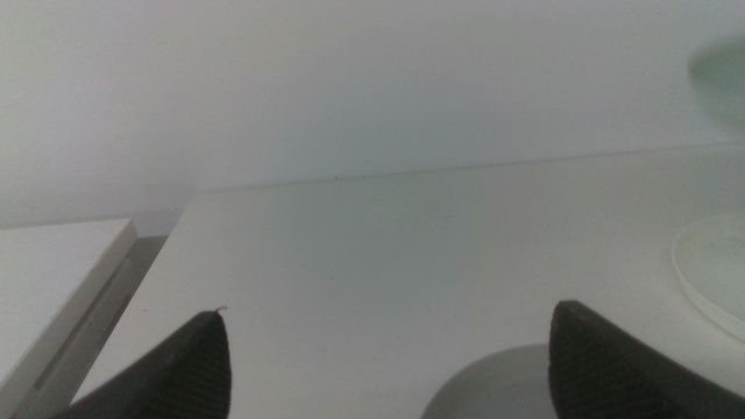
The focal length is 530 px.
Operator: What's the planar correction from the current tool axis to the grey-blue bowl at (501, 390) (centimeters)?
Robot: 7.8 right; 15.6 down
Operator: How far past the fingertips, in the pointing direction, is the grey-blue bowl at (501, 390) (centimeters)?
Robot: 17.4
